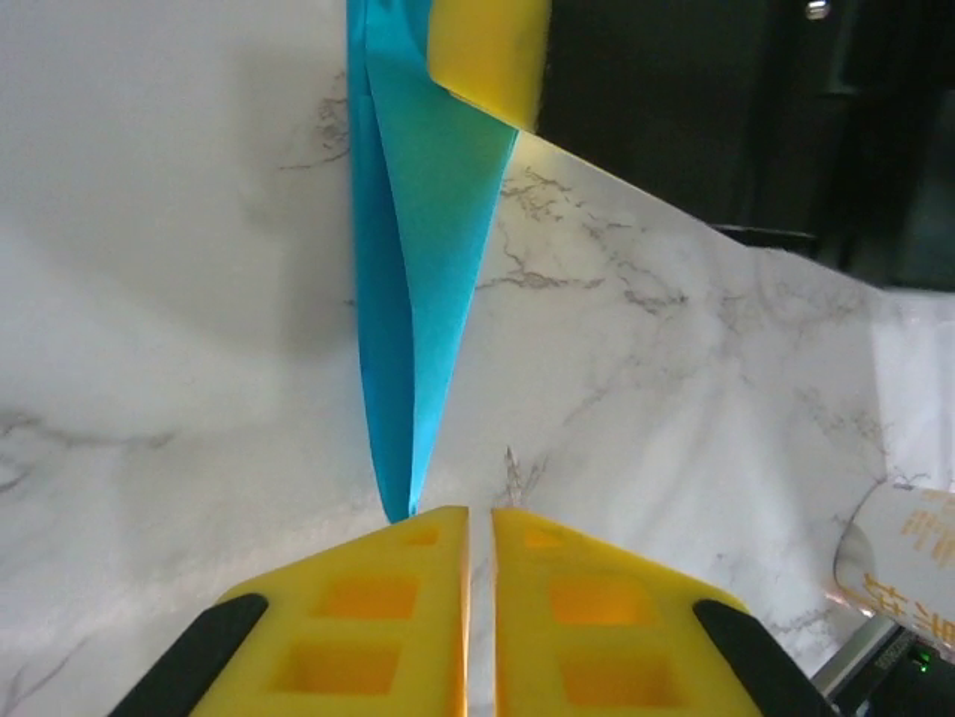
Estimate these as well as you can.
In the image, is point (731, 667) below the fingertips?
Yes.
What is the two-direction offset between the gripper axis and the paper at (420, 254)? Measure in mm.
Left 13 millimeters, then up 32 millimeters.
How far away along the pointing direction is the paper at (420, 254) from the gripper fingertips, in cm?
4.4 centimeters.
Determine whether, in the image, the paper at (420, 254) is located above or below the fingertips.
Above.
